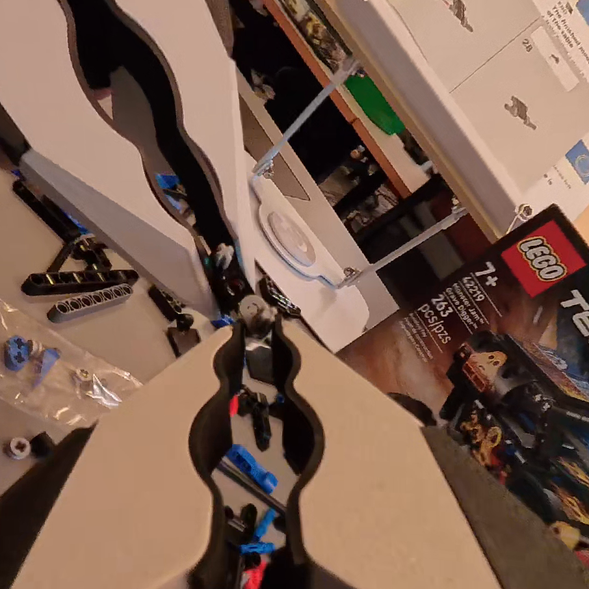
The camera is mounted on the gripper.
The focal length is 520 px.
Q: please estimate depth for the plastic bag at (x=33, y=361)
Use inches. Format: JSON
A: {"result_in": 8.4}
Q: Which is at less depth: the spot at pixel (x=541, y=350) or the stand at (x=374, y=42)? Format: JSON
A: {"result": "spot at pixel (x=541, y=350)"}
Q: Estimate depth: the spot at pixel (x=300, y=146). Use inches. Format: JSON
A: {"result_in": 95.1}
